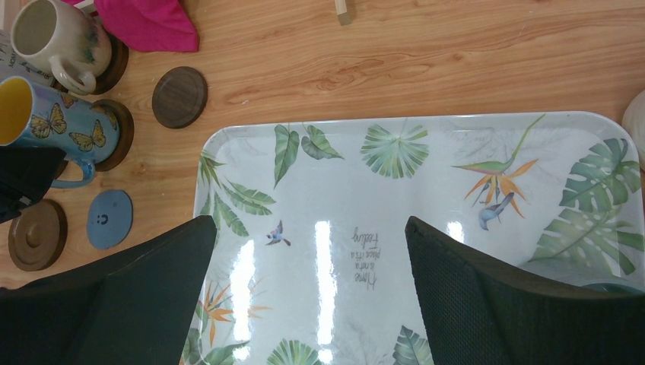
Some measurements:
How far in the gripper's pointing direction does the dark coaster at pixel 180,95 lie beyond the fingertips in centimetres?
30.1 cm
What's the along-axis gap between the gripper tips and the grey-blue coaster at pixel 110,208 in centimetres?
18.8 cm
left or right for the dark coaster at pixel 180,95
left
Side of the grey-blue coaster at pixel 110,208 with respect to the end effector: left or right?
left
